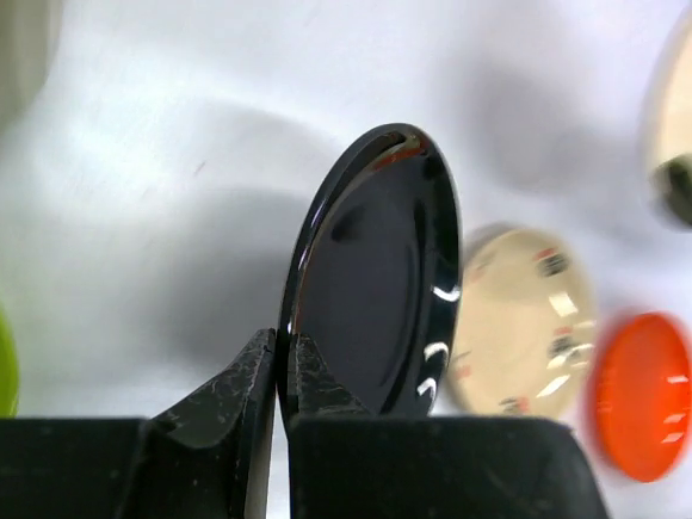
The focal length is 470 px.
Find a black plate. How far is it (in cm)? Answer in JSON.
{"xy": [372, 289], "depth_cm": 19.5}
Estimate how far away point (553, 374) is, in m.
0.368
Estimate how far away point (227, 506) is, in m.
0.061
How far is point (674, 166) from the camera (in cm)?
25.6
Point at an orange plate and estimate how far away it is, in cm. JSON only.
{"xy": [642, 376], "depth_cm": 42.8}
